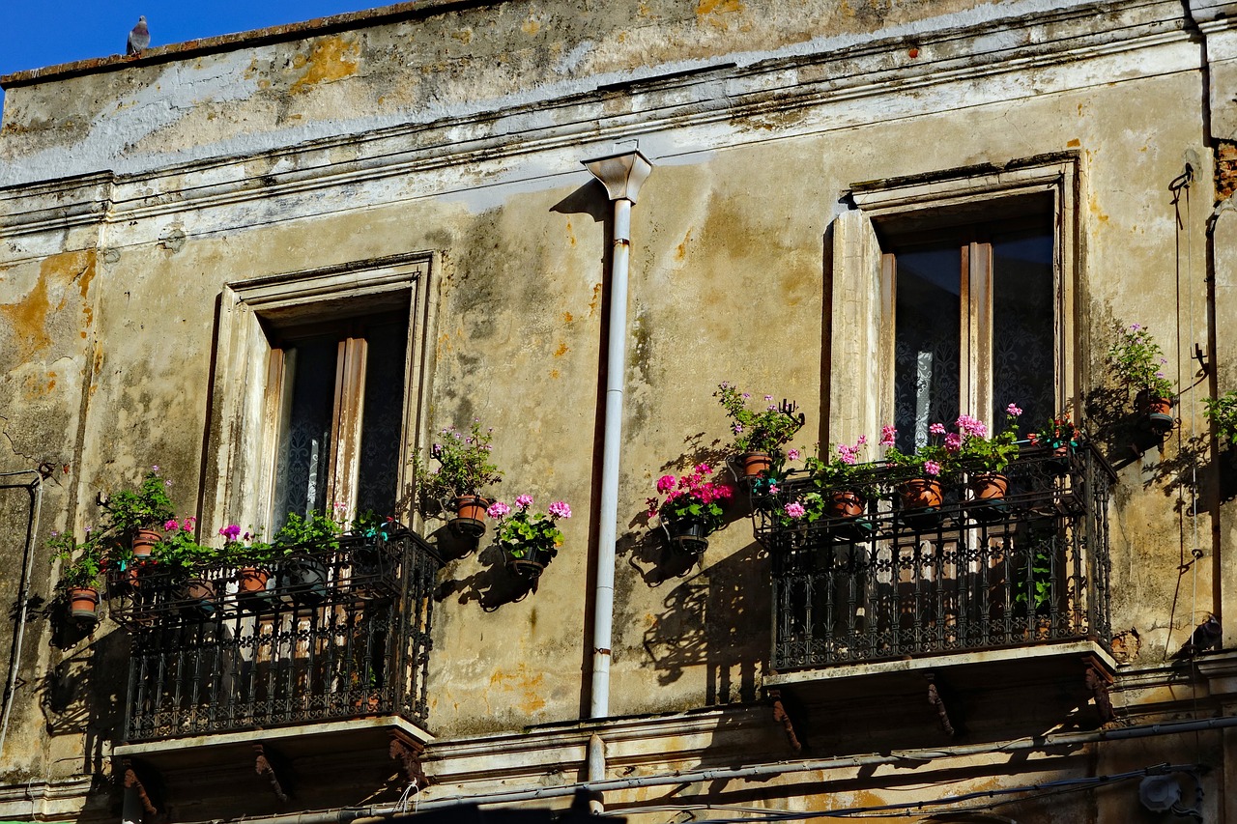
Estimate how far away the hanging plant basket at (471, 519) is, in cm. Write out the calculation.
Edge pixels: (471, 494), (464, 537)
True size ≈ 24.2 cm
Size in pixels = √((471 − 464)² + (537 − 494)²) = 44 px
Focal length ≈ 2520 px
Distance from the camera = focal length × true size / size in pixels = 2520 × 24.2 / 44 = 1386.0 cm
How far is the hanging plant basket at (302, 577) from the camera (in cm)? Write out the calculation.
Edge pixels: (306, 555), (306, 605)
True size ≈ 27.2 cm
Size in pixels = 605 − 555 = 50 px
Distance from the camera = focal length × true size / size in pixels = 2520 × 27.2 / 50 = 1370.9 cm
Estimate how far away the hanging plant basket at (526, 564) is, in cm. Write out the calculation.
Edge pixels: (506, 559), (555, 555)
True size ≈ 27.0 cm
Size in pixels = √((555 − 506)² + (559 − 555)²) = 49 px
Distance from the camera = focal length × true size / size in pixels = 2520 × 27.0 / 49 = 1388.6 cm
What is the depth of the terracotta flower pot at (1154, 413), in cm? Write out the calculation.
Edge pixels: (1156, 393), (1156, 434)
True size ≈ 20.3 cm
Size in pixels = 434 − 393 = 41 px
Distance from the camera = focal length × true size / size in pixels = 2520 × 20.3 / 41 = 1247.7 cm
